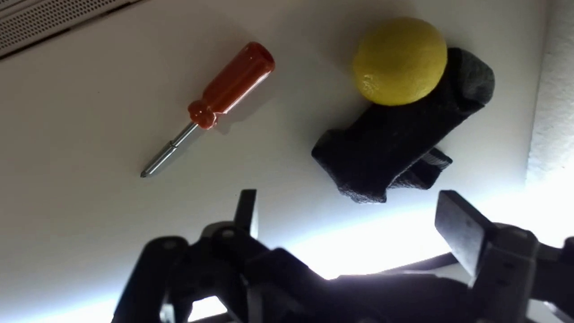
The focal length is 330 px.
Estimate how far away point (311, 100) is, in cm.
31.3
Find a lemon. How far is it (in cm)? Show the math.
Location: (400, 61)
Opposite edges: (389, 20), (410, 102)
Apparent size = √((410 - 389)² + (102 - 20)²) = 85 px
Physical size ≈ 6.3 cm
Distance = focal length × physical size / apparent size = 330 × 6.3 / 85 = 24.5 cm
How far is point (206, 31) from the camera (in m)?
0.264
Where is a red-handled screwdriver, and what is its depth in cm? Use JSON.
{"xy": [237, 80], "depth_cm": 26.5}
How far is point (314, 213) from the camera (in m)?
0.411
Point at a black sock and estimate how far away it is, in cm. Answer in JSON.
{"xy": [386, 139], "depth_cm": 30.7}
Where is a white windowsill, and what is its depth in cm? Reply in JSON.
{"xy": [111, 112], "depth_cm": 30.0}
